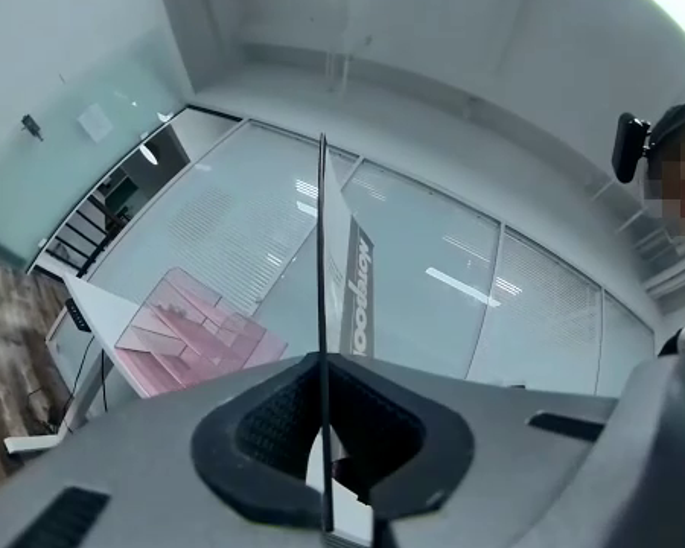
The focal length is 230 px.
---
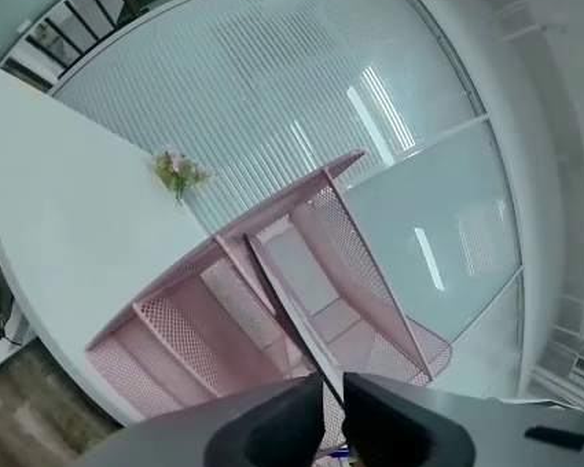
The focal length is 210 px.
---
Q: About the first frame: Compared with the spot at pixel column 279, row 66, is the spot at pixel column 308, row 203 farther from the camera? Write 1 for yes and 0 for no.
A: 0
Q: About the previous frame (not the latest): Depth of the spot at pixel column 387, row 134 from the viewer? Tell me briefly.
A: Estimated at 1.57 m.
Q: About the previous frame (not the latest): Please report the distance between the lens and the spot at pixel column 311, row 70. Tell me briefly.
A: The spot at pixel column 311, row 70 sits about 1.89 m away.
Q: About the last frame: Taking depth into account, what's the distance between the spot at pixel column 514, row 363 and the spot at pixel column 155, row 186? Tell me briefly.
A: That's roughly 2.84 m.
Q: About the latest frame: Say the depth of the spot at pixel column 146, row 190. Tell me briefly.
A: About 0.48 m.
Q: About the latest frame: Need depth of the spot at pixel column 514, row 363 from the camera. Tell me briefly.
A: The spot at pixel column 514, row 363 sits about 1.03 m away.
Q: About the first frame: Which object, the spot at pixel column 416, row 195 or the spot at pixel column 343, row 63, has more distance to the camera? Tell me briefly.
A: The spot at pixel column 343, row 63.
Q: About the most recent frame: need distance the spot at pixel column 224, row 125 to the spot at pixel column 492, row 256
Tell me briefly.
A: I get 1.51 m.
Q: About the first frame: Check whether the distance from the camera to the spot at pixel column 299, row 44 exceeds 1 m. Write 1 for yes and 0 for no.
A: 1
